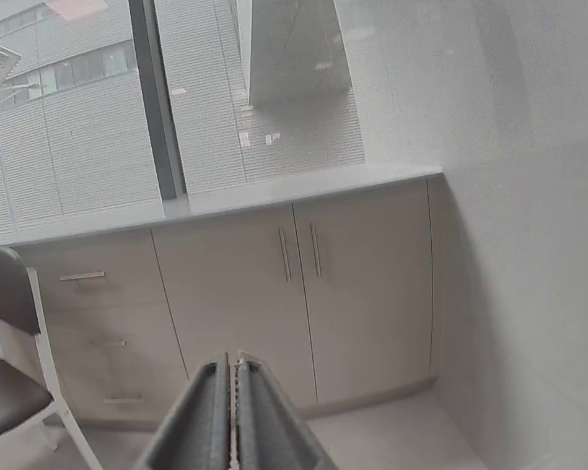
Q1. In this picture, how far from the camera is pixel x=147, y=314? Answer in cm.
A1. 83.8

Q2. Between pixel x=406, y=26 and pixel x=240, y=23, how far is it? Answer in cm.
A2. 71.3

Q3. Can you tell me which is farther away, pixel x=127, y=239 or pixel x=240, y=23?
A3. pixel x=240, y=23

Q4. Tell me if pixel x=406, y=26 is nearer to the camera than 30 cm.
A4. No

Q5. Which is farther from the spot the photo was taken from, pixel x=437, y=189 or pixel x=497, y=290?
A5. pixel x=437, y=189

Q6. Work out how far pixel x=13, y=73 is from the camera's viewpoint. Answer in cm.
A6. 101.3

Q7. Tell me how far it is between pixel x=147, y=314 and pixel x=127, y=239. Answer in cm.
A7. 22.8

